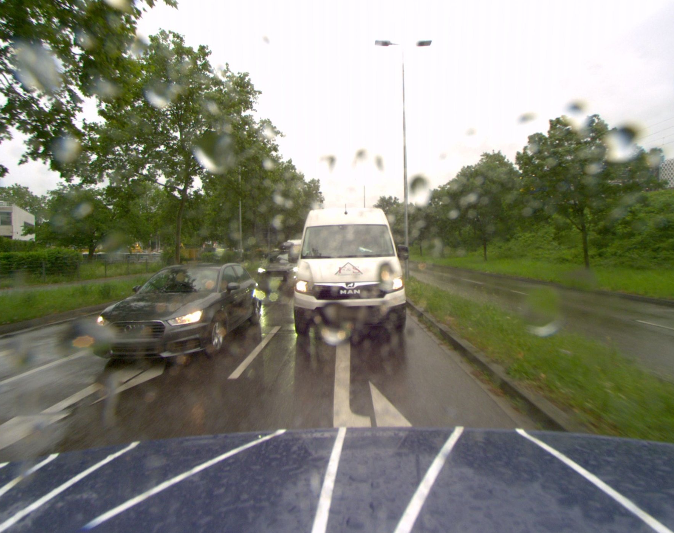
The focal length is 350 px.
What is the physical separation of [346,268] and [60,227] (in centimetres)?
3833

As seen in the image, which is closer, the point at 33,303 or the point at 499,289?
the point at 33,303

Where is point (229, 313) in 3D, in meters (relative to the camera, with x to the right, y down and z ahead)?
(-1.84, 0.79, 6.02)

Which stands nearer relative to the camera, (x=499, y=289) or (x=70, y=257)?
(x=499, y=289)

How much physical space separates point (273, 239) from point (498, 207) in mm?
25310

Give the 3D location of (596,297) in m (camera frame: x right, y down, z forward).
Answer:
(10.02, 1.17, 13.19)

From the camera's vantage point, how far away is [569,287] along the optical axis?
1480 centimetres

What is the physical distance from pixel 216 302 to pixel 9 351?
14.4ft

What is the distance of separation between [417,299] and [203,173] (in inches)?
679

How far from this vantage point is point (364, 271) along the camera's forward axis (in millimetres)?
6315

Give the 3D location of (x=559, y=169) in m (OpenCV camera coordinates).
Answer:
(11.35, -4.96, 17.24)

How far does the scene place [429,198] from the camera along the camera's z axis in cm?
4830

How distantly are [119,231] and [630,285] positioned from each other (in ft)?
129

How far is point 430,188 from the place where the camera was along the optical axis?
48.3 meters

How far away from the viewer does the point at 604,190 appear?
16.4 metres

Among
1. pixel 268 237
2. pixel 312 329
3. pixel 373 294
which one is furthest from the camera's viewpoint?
pixel 268 237

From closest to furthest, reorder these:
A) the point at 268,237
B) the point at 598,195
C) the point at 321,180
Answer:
the point at 598,195 → the point at 268,237 → the point at 321,180

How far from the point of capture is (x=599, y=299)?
13476 mm

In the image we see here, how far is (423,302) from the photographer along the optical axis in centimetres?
904

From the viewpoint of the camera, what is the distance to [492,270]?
2370 cm

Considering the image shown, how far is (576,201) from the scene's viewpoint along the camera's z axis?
62.6ft

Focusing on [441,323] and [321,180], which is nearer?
[441,323]

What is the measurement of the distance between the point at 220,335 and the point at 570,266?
22.5 m
